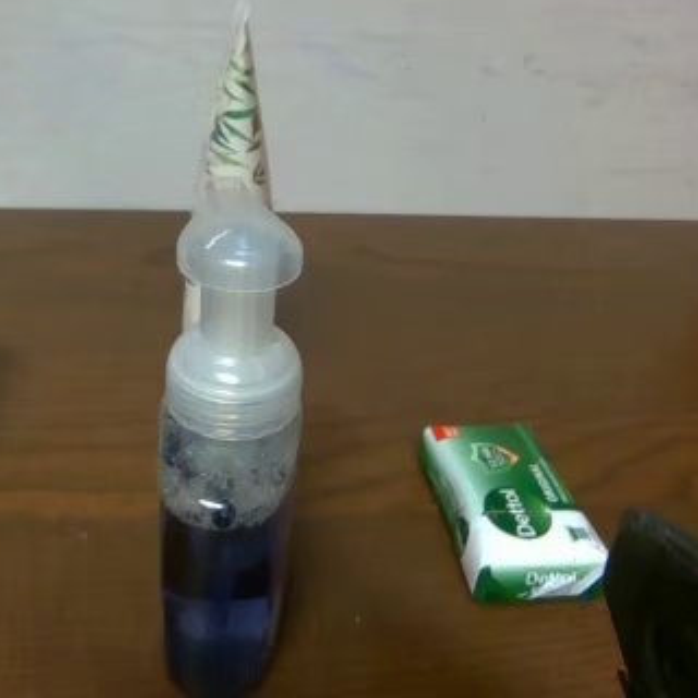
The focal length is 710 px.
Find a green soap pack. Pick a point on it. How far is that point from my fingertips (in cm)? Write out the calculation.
Where the fingertips would meet: at (253, 562), depth ≈ 9.5 cm
Green soap pack: at (531, 548), depth ≈ 28.1 cm
Forward = object depth - fingertip depth = 28.1 - 9.5 = 18.6 cm
Right of the fingertips ≈ 11.0 cm
Down from the fingertips ≈ 6.4 cm
Straight-line distance = √(forward² + right² + down²) = √(18.6² + 11.0² + 6.4²) = 22.5 cm
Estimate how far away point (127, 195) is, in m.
0.604
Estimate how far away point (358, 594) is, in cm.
29.0
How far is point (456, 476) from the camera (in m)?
0.317
